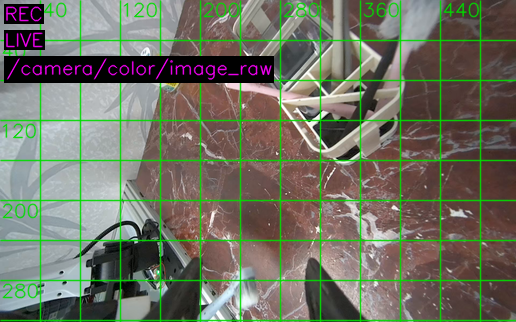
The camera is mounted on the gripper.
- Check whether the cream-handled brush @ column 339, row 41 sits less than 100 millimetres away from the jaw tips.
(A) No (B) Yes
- (A)
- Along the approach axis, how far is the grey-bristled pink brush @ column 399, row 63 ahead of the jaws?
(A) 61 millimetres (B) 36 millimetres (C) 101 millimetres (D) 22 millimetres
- (A)
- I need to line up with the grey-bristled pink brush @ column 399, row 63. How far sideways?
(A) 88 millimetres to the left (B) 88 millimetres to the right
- (B)
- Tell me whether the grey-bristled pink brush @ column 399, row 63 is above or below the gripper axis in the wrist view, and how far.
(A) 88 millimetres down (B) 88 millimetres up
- (B)
